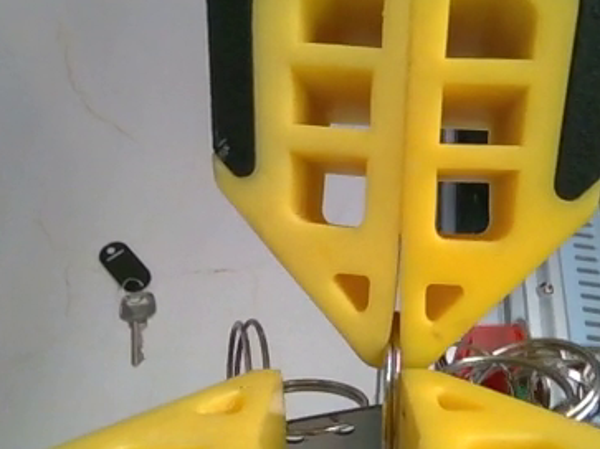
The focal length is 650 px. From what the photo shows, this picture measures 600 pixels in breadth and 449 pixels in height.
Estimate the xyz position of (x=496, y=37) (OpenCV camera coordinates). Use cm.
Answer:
(2.6, -2.5, 8.4)

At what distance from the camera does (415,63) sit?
0.078 metres

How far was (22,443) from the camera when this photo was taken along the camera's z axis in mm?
418

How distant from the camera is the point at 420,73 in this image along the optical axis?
0.078 metres

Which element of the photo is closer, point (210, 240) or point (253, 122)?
point (253, 122)

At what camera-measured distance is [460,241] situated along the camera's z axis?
85mm

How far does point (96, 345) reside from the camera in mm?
453

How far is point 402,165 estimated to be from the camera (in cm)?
8.3

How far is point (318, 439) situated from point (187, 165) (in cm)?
44.7

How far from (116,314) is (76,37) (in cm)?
30.1

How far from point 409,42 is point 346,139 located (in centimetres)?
1.5

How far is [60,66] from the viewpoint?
597 millimetres

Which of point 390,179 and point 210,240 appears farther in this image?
point 210,240

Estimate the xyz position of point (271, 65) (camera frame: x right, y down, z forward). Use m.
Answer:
(-0.004, -0.020, 0.082)

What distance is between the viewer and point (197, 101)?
0.578 metres

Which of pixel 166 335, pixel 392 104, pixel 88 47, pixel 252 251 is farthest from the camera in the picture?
pixel 88 47
